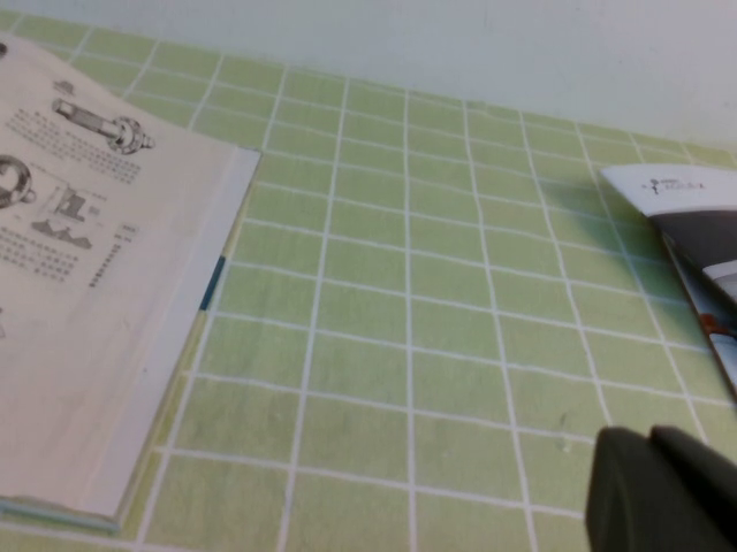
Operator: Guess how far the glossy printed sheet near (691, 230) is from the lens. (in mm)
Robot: Maybe 504 mm.
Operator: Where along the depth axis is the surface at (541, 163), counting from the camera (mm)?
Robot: Roughly 599 mm.
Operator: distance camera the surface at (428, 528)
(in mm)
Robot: 318 mm from the camera.
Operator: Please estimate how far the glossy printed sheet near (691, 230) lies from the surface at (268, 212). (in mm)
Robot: Roughly 300 mm.
